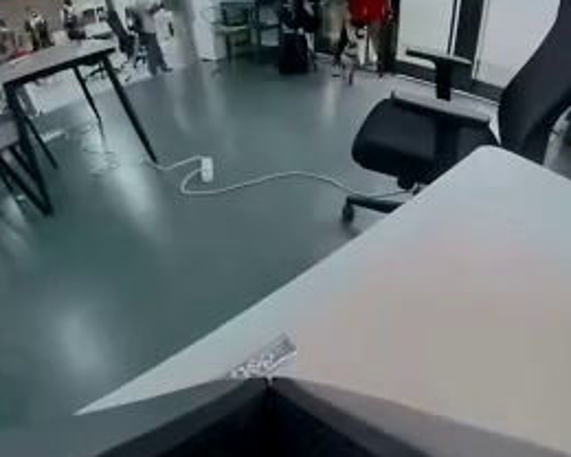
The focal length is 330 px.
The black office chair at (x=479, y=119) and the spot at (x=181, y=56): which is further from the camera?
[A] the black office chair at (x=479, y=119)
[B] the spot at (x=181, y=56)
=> [B] the spot at (x=181, y=56)
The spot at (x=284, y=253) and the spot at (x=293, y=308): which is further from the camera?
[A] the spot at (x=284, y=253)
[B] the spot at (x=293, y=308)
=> [A] the spot at (x=284, y=253)
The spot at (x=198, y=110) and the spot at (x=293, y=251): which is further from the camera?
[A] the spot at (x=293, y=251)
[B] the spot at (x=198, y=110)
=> [B] the spot at (x=198, y=110)
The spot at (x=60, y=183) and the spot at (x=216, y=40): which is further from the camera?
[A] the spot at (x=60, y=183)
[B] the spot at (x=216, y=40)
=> [B] the spot at (x=216, y=40)
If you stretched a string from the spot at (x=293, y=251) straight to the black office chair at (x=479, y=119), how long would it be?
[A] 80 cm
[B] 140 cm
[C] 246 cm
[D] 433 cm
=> [A] 80 cm
